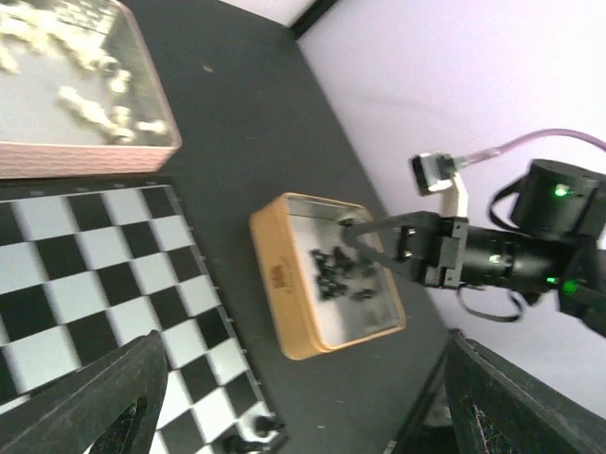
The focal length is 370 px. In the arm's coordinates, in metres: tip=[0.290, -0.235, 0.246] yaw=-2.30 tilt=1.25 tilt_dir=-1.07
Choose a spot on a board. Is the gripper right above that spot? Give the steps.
Board: pixel (104, 262)
Where the gripper would land: (46, 441)
Error right in the picture ≈ -0.008 m, after correcting for the viewing angle (in raw pixels, the point is right of the landing spot)
Error up in the picture ≈ 0.122 m
Picture right, in the arm's axes = (cos(yaw), sin(yaw)) = (cos(-2.30), sin(-2.30)) = (-0.666, -0.746)
Picture up, in the arm's axes = (-sin(yaw), cos(yaw)) = (0.746, -0.666)
Move = error right * picture right + error up * picture up = -0.008 * (-0.666, -0.746) + 0.122 * (0.746, -0.666) = (0.096, -0.075) m
Goal = tip + move = (0.290, -0.235) + (0.096, -0.075) = (0.386, -0.310) m
Length of the move = sqrt(0.096^2 + (-0.075)^2) = 0.122 m
Lined up (within 0.02 m)? 0.122 >= 0.02, so no
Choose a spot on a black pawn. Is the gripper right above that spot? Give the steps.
Black pawn: pixel (266, 425)
Where the gripper would land: (46, 441)
Error right in the picture ≈ 0.165 m
Error up in the picture ≈ 0.031 m
Picture right, in the arm's axes = (cos(yaw), sin(yaw)) = (cos(-2.30), sin(-2.30)) = (-0.666, -0.746)
Picture up, in the arm's axes = (-sin(yaw), cos(yaw)) = (0.746, -0.666)
Move = error right * picture right + error up * picture up = 0.165 * (-0.666, -0.746) + 0.031 * (0.746, -0.666) = (-0.087, -0.144) m
Goal = tip + move = (0.290, -0.235) + (-0.087, -0.144) = (0.203, -0.379) m
Length of the move = sqrt((-0.087)^2 + (-0.144)^2) = 0.168 m
Lined up (within 0.02 m)? 0.168 >= 0.02, so no
